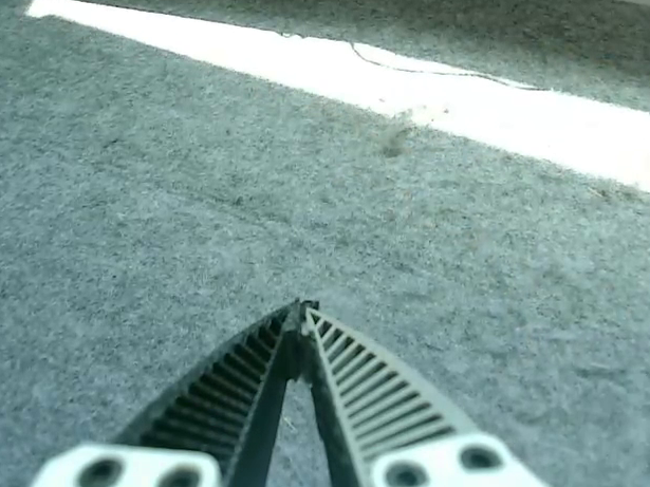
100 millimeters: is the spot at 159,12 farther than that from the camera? Yes.
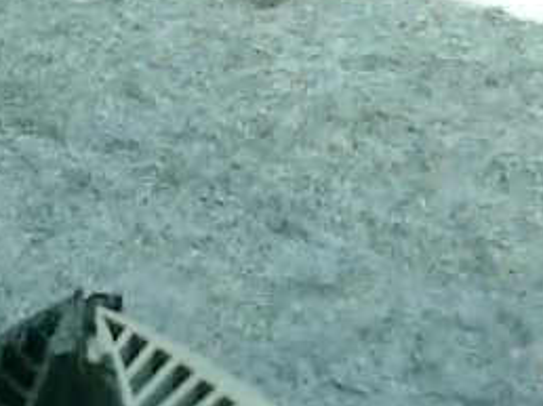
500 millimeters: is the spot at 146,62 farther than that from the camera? No.
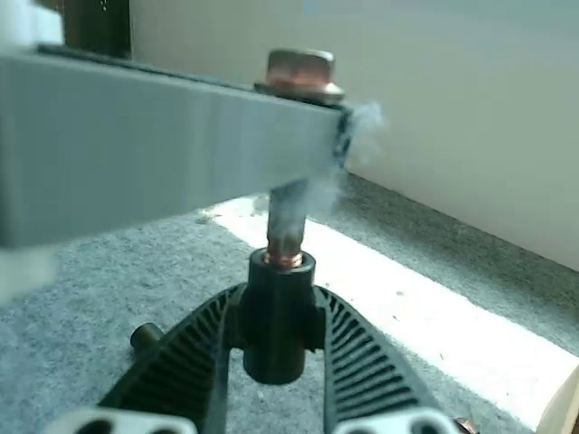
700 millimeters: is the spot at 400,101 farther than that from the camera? No.
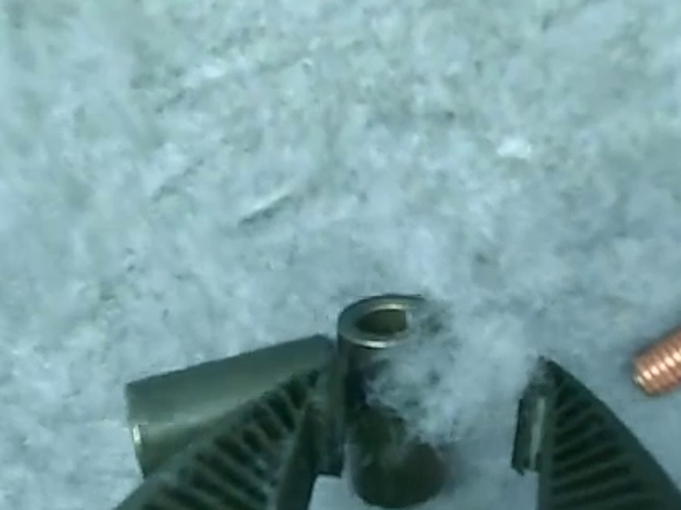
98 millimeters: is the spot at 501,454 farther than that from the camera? Yes.
